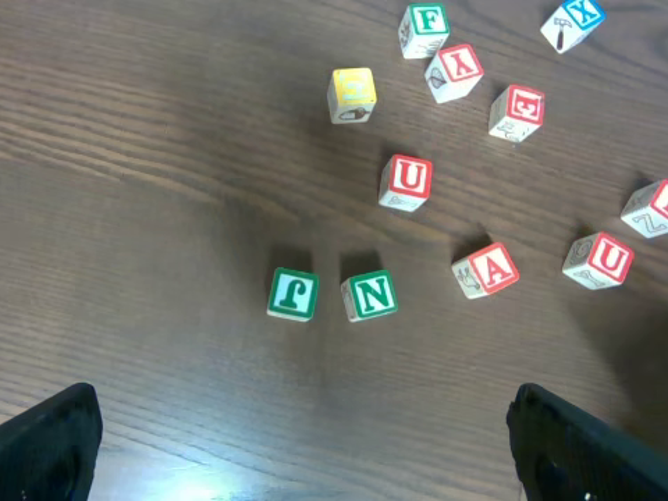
| spatial distance the spot at (x=81, y=181) to the spot at (x=439, y=324) (meters) | 0.289 |
| direct distance the spot at (x=427, y=100)–the spot at (x=351, y=217) (meters) | 0.125 |
| the spot at (x=466, y=57) distance from lens (meters) | 0.366 |
| the spot at (x=439, y=324) z-depth (meters) | 0.346 |
| camera depth of the spot at (x=308, y=377) (meters) | 0.321 |
| Euclidean distance the spot at (x=223, y=468) to the spot at (x=308, y=377) (meters) | 0.083 |
